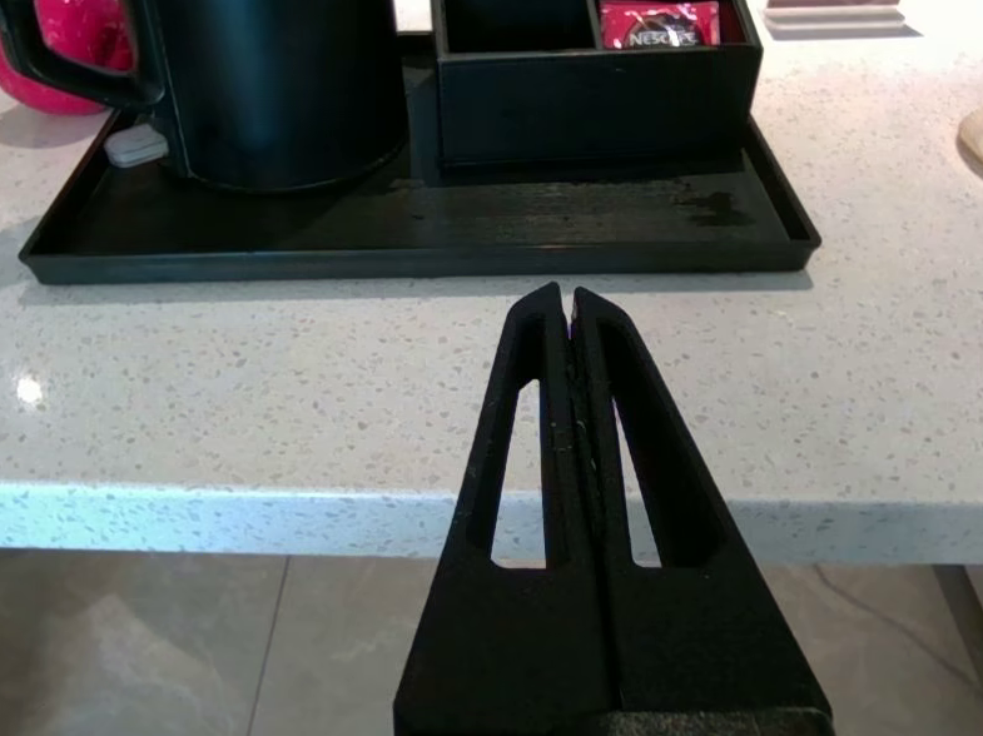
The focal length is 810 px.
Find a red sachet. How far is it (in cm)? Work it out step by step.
Pixel: (643, 24)
Edge pixels: (601, 23), (718, 23)
Size in pixels = 718 - 601 = 117 px
Real size ≈ 6.4 cm
Distance from the camera = focal length * real size / size in pixels = 810 * 6.4 / 117 = 44.3 cm
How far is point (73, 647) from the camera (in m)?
1.14
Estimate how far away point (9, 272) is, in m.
0.38
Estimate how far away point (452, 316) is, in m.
0.36
